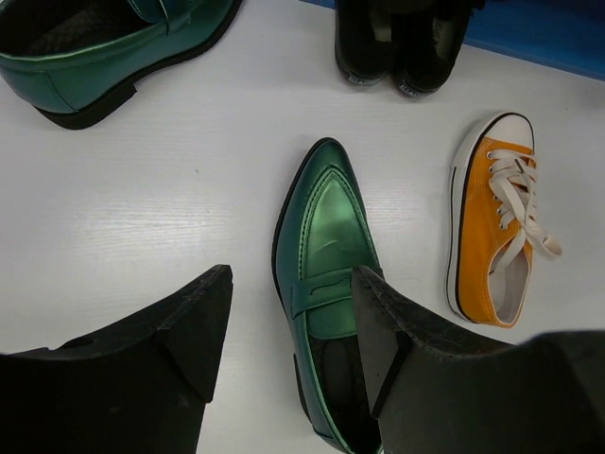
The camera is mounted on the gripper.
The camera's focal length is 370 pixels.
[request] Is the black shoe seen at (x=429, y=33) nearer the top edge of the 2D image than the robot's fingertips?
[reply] yes
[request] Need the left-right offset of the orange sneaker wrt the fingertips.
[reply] 207 millimeters to the right
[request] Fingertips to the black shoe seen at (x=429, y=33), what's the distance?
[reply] 328 millimeters
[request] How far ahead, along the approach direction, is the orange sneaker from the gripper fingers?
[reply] 161 millimeters
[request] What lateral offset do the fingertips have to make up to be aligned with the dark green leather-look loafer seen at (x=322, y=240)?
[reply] 23 millimeters to the right
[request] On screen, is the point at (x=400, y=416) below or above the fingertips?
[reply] below
